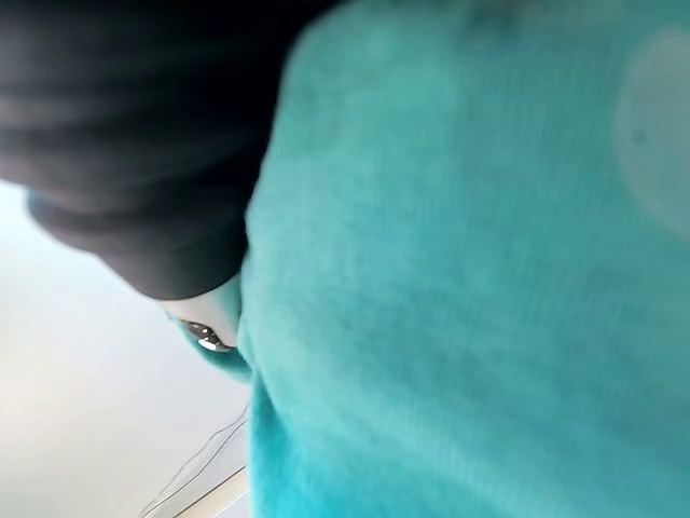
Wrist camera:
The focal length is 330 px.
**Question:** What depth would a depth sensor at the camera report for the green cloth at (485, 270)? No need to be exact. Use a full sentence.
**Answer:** From the look of it, the green cloth at (485, 270) is 6 cm from the camera.

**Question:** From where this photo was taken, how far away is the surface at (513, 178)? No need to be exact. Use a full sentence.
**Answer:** The range from the camera to the surface at (513, 178) is 6 cm.

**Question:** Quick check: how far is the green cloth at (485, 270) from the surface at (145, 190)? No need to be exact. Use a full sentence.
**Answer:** The distance separating the green cloth at (485, 270) and the surface at (145, 190) is roughly 7 cm.

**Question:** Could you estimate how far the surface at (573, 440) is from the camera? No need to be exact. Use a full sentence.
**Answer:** The surface at (573, 440) sits 6 cm from the camera.

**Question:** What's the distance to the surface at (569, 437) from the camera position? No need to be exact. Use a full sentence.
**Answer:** From the look of it, the surface at (569, 437) is 6 cm from the camera.

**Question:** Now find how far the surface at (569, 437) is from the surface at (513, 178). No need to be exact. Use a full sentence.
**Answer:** The distance of the surface at (513, 178) from the surface at (569, 437) is about 5 cm.

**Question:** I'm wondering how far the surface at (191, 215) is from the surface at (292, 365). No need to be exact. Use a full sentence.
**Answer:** Between the surface at (292, 365) and the surface at (191, 215), the distance is 4 cm.

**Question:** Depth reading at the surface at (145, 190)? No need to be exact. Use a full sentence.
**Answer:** The camera depth at the surface at (145, 190) is 7 cm.

